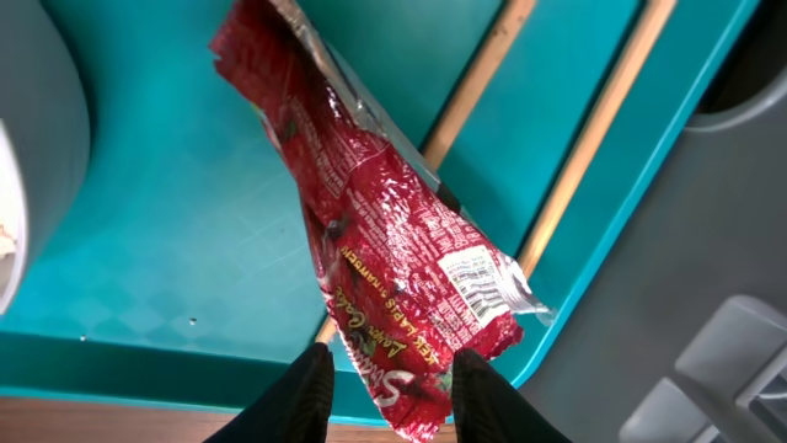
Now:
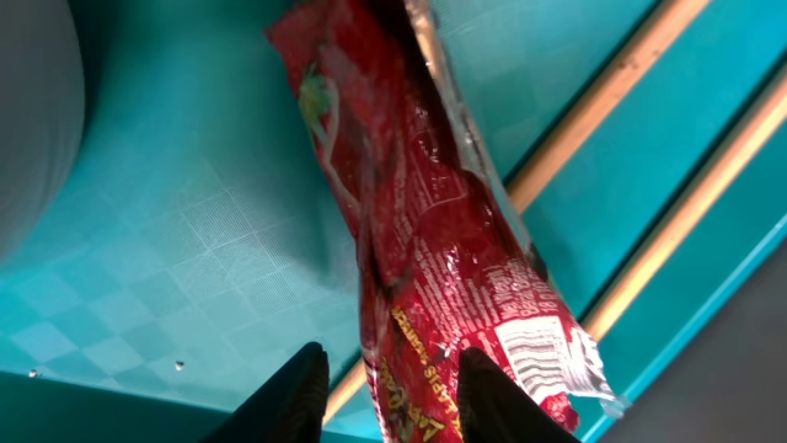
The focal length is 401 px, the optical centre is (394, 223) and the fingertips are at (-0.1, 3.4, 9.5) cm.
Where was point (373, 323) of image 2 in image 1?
[323, 258]
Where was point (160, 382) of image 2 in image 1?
[181, 337]
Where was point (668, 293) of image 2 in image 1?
[584, 215]
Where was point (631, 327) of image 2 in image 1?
[560, 248]
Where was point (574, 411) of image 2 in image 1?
[519, 326]
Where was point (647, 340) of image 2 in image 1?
[573, 257]
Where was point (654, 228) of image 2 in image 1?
[565, 162]
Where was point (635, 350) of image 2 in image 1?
[565, 267]
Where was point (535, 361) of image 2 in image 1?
[477, 286]
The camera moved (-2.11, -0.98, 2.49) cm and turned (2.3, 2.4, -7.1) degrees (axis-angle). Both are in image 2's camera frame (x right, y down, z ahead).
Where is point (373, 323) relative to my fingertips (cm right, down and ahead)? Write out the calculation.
Same point in image 1: (323, 258)
Lens distortion: small
Without the rotation = (323, 258) rotated by (-2.3, -2.4, 7.1) degrees = (300, 264)
Shift in x = 300 - 373 = -73 px
Pixels from centre = 300 - 394 = -94 px
Depth = (focal length * move right - pixels from centre * move ahead) / shift = (401 * (-2.11) - (-94) * 2.49) / (-73) = (-846.11 - (-234.06)) / (-73) = -612.05 / (-73) = 8.4 cm
Right of the camera = (x - centre x) * depth / focal length = (373 - 394) * 8.4 / 401 = -0.4 cm
Down from the camera = (y - centre y) * depth / focal length = (323 - 223) * 8.4 / 401 = 2.1 cm
Offset = (right, down, depth) - fingertips = (-0.4, 2.1, 8.4) - (-0.1, 3.4, 9.5) = (-0.3, -1.3, -1.1) cm
Would closing now pinch that exact spot? maybe
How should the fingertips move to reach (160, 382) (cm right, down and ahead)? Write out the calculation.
Same point in image 1: (181, 337)
Lens distortion: small
Without the rotation = (181, 337) rotated by (-2.3, -2.4, 7.1) degrees = (142, 328)
Shift in y = 328 - 382 = -54 px
Pixels from centre = 328 - 223 = 105 px
Depth = (focal length * move down - pixels from centre * move ahead) / shift = (401 * (-0.98) - 105 * 2.49) / (-54) = (-392.98 - 261.45) / (-54) = -654.43 / (-54) = 12.1 cm
Right of the camera ≈ -7.2 cm
Down from the camera ≈ 4.9 cm
Offset = (right, down, depth) - fingertips = (-7.2, 4.9, 12.1) - (-0.1, 3.4, 9.5) = (-7.1, 1.5, 2.6) cm
Would closing now pinch that exact spot? no
